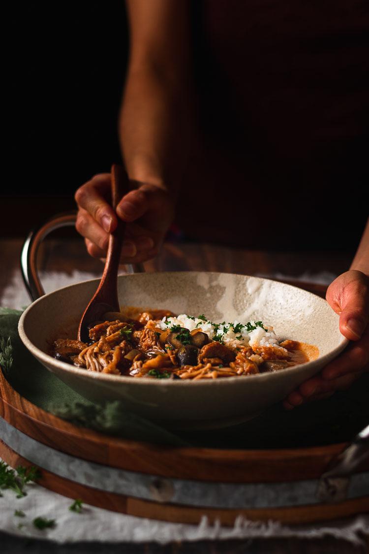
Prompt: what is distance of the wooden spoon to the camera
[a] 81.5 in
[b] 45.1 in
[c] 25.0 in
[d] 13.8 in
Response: [c] 25.0 in

